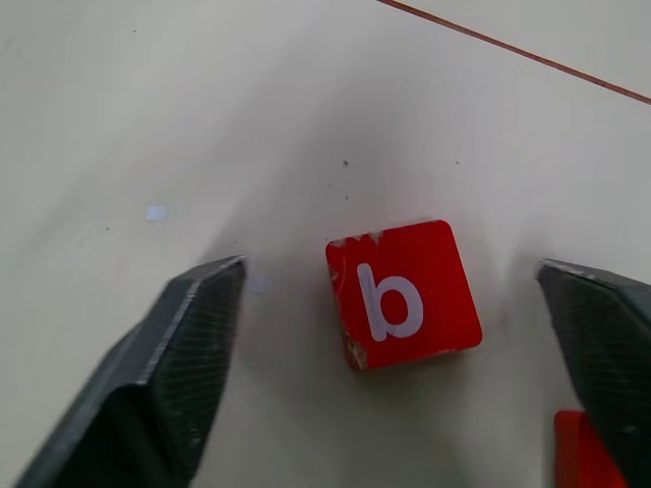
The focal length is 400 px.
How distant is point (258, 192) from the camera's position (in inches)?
4.21

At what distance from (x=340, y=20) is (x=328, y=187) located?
57 millimetres

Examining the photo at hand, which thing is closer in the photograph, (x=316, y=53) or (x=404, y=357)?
(x=404, y=357)

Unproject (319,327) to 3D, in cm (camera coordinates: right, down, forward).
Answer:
(0.0, 2.0, 9.5)

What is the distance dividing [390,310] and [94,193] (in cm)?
8.3

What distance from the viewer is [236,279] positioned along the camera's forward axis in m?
0.096

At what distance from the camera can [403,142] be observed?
0.366 ft

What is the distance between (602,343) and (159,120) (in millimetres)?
118

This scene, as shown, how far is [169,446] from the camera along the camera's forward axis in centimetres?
6.2

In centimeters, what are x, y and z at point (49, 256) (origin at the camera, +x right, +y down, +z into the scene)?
(-6.9, 0.3, 10.1)

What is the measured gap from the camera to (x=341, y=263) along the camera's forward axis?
94mm

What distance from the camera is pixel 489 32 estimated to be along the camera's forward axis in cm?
12.4

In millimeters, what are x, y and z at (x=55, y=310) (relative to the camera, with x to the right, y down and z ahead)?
(-64, 16, 96)

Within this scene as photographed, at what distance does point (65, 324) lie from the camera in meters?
0.095

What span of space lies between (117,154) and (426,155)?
8.5 centimetres

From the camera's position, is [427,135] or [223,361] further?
[427,135]

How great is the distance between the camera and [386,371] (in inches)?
3.60

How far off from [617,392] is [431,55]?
100 mm

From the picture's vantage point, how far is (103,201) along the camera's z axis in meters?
0.105

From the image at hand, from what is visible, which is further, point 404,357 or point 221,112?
point 221,112
